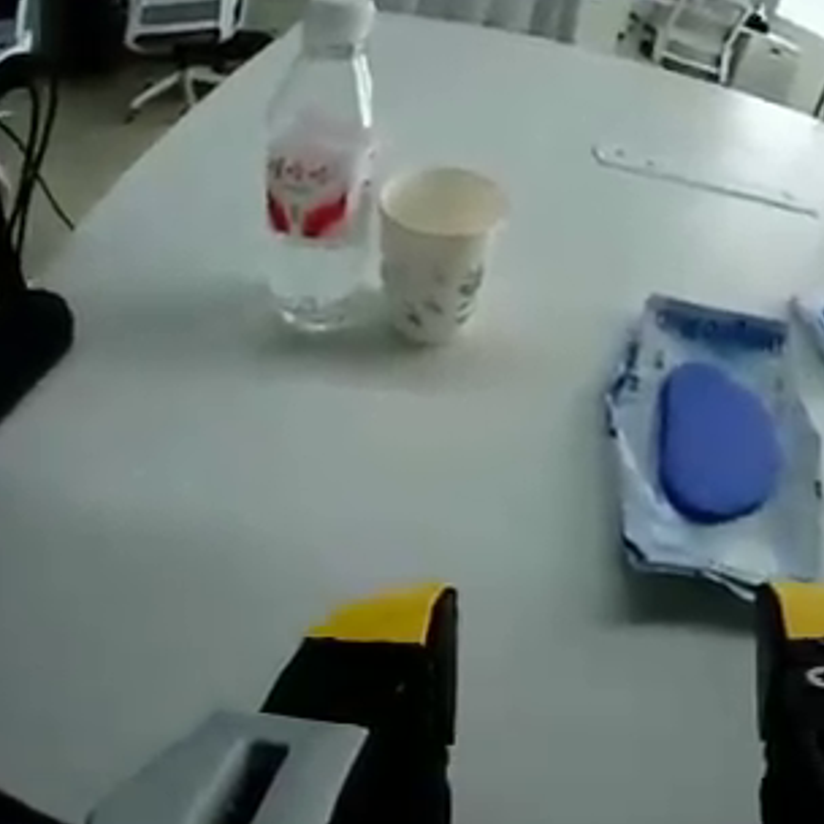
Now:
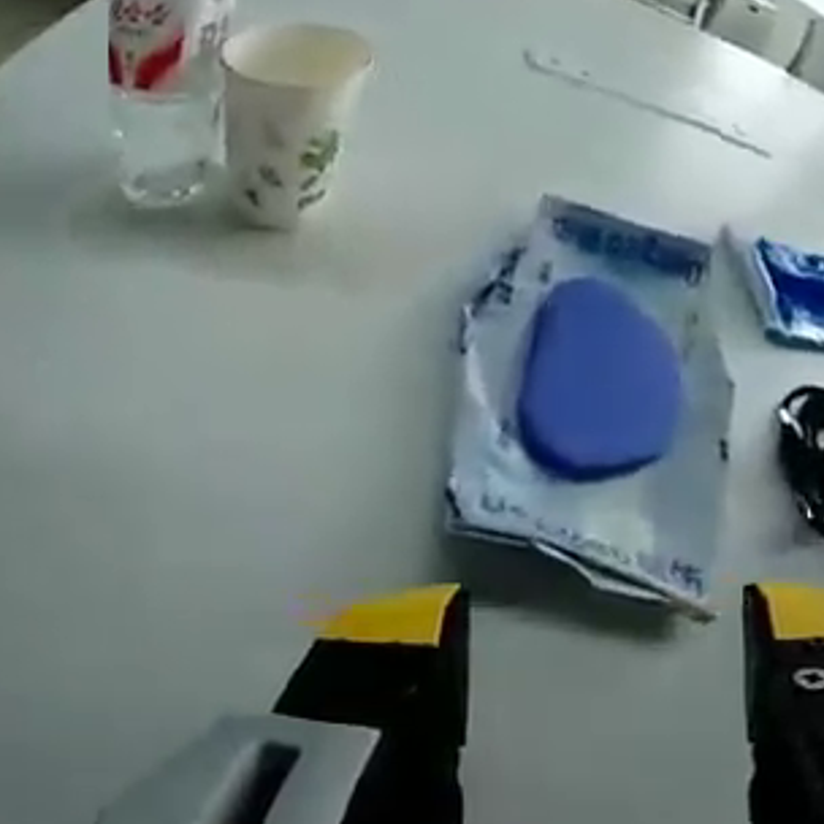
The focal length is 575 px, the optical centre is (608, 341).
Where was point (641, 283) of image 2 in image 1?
[735, 359]
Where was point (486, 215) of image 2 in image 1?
[600, 314]
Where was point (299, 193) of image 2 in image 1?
[455, 315]
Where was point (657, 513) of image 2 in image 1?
[774, 541]
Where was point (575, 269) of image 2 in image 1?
[683, 354]
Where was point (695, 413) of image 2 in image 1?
[791, 462]
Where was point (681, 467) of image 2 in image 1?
[786, 505]
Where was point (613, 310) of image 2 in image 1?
[717, 385]
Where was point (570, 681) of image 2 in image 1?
[726, 673]
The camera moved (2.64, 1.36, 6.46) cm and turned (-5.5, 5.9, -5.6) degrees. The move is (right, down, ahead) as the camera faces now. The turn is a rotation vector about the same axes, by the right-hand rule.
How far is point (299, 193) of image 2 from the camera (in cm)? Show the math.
Same point in image 1: (455, 315)
Lens distortion: too large to triangulate
Depth by eye ≈ 21.6 cm
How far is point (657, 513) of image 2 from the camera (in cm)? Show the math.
Same point in image 1: (774, 541)
Lens distortion: too large to triangulate
Depth by eye ≈ 21.8 cm
